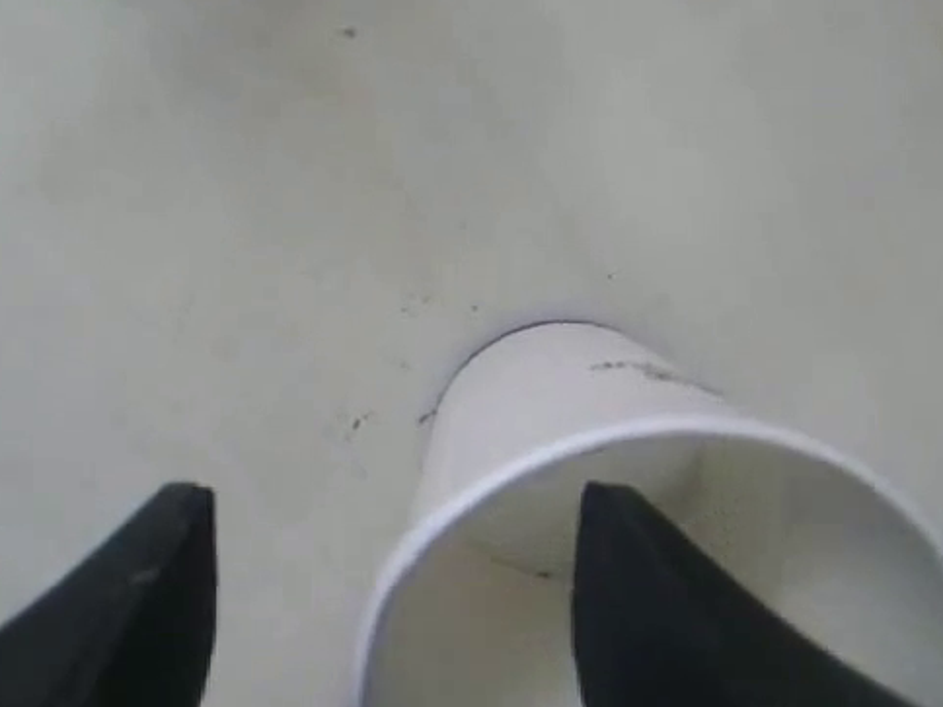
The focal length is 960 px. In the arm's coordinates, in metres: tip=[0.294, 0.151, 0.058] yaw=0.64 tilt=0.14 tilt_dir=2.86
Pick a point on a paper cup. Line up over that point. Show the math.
Paper cup: pixel (525, 406)
Spot straight below the gripper: (400, 551)
Offset right in the picture ≈ 0.015 m
Offset up in the picture ≈ 0.015 m
Picture right, in the arm's axes = (cos(yaw), sin(yaw)) = (cos(0.64), sin(0.64)) = (0.802, 0.597)
Picture up, in the arm's axes = (-sin(yaw), cos(yaw)) = (-0.597, 0.802)
Move = offset right × picture right + offset up × picture up = 0.015 × (0.802, 0.597) + 0.015 × (-0.597, 0.802) = (0.003, 0.021) m
New position = tip + move = (0.294, 0.151) + (0.003, 0.021) = (0.297, 0.172) m
Distance to move = √(0.003² + 0.021²) = 0.021 m
Lined up before moving (within 0.02 m)? 0.021 ≥ 0.02, so no
